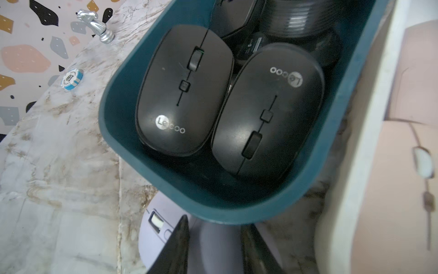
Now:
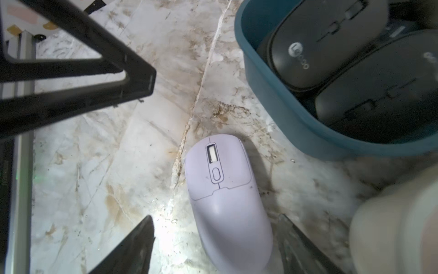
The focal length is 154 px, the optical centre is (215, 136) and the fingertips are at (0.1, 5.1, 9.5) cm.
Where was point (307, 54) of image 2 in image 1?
[176, 120]
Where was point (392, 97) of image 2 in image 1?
[269, 121]
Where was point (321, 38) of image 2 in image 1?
[178, 101]
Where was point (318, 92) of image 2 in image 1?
[210, 143]
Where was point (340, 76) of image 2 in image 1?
[219, 120]
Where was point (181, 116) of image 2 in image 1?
[108, 227]
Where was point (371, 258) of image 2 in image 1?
out of view
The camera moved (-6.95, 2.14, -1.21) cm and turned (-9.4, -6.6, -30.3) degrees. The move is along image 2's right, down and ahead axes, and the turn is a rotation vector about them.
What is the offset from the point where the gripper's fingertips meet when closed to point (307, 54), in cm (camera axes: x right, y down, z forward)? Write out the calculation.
In image 1: (176, 120)
Lens distortion: small
Without the rotation = (176, 120) rotated by (9.4, 6.6, 30.3) degrees = (213, 82)
Disparity in x = 213 - 307 = -94 px
Pixels from centre = 213 - 215 = -2 px
Depth = (focal length · move right - pixels from centre · move ahead) / disparity = (154 · (-6.95) - (-2) · (-1.21)) / (-94) = (-1070.3 - 2.42) / (-94) = -1072.72 / (-94) = 11.4 cm
Right of the camera ≈ 6.9 cm
Down from the camera ≈ -5.7 cm
Offset = (right, down, depth) - fingertips = (6.9, -5.7, 11.4) - (0.1, 5.1, 9.5) = (6.8, -10.8, 1.9) cm
Between the fingers? no
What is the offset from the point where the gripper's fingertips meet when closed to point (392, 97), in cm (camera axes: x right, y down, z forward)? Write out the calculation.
In image 1: (269, 121)
Lens distortion: small
Without the rotation = (269, 121) rotated by (9.4, 6.6, 30.3) degrees = (297, 131)
Disparity in x = 297 - 392 = -95 px
Pixels from centre = 297 - 215 = 82 px
Depth = (focal length · move right - pixels from centre · move ahead) / disparity = (154 · (-6.95) - 82 · (-1.21)) / (-95) = (-1070.3 - (-99.22)) / (-95) = -971.08 / (-95) = 10.2 cm
Right of the camera ≈ 11.9 cm
Down from the camera ≈ -2.4 cm
Offset = (right, down, depth) - fingertips = (11.9, -2.4, 10.2) - (0.1, 5.1, 9.5) = (11.8, -7.5, 0.7) cm
Between the fingers? no
